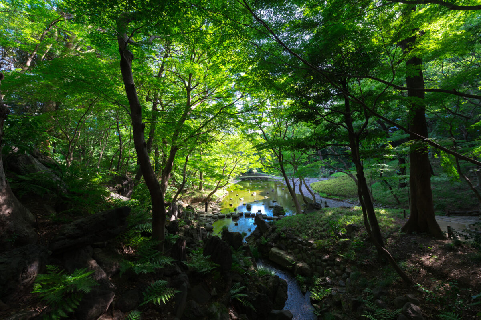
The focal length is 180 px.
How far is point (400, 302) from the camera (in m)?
3.939
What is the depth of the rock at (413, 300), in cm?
386.5
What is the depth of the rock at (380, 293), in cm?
433.6
